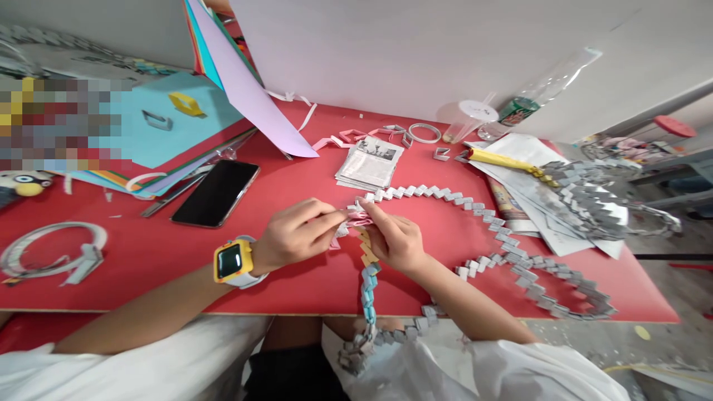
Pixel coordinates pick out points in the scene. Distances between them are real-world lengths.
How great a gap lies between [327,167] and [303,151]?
0.066 meters

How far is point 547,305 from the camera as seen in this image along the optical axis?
0.269m

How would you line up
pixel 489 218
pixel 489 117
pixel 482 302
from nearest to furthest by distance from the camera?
pixel 482 302
pixel 489 218
pixel 489 117

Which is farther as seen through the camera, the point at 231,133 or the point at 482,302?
the point at 231,133

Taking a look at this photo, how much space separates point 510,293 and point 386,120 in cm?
56.7

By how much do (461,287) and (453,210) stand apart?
0.652 feet

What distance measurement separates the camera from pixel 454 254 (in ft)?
1.046

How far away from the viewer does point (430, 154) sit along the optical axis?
430mm

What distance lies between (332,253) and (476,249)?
26.4 cm

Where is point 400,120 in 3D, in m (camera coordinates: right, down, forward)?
(0.116, -0.305, 0.493)

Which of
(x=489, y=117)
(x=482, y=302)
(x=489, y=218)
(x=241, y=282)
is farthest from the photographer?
(x=489, y=117)

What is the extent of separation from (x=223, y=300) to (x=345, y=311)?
0.542ft

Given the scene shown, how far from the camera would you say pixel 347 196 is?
33.7cm

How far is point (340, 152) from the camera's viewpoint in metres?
0.393

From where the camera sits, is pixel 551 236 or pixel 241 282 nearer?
pixel 241 282

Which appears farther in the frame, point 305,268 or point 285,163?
point 285,163

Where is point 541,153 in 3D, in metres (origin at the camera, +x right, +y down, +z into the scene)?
(0.501, -0.176, 0.481)

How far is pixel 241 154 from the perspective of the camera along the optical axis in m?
0.337

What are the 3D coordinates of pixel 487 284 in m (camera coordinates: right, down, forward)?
(0.219, 0.187, 0.300)

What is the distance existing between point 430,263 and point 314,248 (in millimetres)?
147

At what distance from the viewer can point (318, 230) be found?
0.532 ft

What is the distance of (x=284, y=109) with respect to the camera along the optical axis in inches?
17.18

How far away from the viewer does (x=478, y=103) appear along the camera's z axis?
0.384 metres
